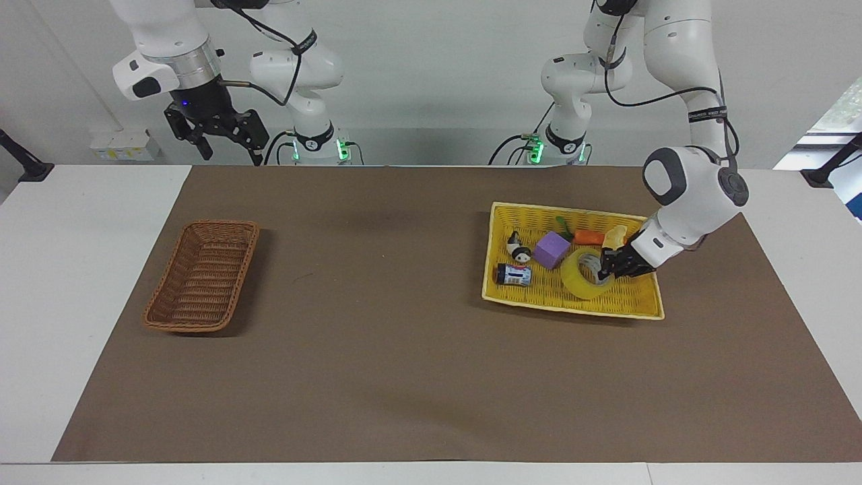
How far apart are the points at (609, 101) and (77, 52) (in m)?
2.13
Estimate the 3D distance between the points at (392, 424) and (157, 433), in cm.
45.7
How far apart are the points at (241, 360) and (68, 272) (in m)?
0.53
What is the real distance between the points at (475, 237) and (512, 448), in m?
0.51
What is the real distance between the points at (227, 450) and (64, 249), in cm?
70.8
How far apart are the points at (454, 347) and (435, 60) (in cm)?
120.2
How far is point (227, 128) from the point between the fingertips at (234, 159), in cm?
8.5
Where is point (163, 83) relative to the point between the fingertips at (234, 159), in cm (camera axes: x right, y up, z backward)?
-0.7, 6.2, 17.7
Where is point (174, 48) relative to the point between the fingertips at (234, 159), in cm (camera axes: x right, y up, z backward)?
2.3, 9.6, 20.2
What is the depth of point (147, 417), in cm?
82.0
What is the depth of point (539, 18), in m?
1.51
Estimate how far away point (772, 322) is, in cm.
96.4
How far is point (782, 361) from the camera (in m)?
0.91
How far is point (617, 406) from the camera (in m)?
0.84
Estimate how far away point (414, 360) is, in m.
0.90
